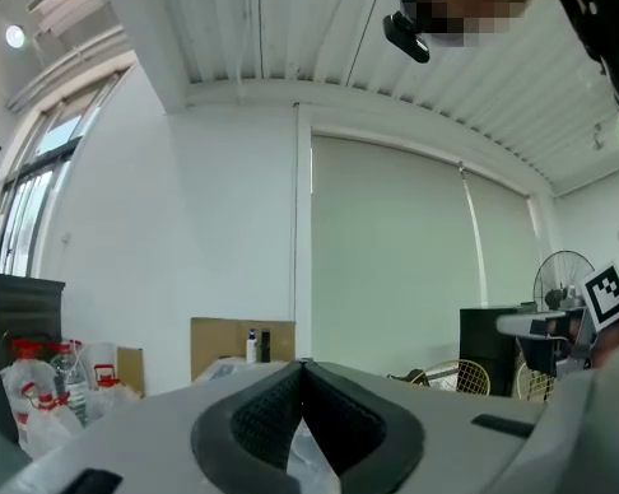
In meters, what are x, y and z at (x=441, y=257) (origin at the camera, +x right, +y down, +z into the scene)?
(1.165, 0.076, 1.519)

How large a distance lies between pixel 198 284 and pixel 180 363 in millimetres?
516

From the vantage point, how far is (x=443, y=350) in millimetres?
1321

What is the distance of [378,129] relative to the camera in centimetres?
161.7

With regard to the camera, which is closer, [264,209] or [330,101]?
[264,209]

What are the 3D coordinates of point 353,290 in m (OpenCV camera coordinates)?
(0.313, 0.308, 1.317)

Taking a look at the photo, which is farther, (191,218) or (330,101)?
(330,101)

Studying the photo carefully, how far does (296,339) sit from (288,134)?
4.768ft

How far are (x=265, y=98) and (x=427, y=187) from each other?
1.656m

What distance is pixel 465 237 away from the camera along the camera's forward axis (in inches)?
64.23

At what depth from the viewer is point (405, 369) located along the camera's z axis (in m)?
1.230

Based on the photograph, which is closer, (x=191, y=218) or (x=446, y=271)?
(x=191, y=218)

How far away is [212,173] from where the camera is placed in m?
1.222

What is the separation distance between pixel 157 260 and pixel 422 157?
2484mm

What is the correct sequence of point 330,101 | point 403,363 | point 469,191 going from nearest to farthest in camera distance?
point 403,363 < point 330,101 < point 469,191

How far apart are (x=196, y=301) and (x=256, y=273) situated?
40.9 centimetres

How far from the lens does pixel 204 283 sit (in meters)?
1.050

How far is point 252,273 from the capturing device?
110.5cm

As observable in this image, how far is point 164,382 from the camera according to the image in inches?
33.53

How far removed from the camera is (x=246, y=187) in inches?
48.46

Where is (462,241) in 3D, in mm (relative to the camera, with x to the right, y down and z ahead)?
(1499, -85, 1613)

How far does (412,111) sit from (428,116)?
0.667 ft

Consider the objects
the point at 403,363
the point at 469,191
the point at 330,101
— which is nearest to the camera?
the point at 403,363
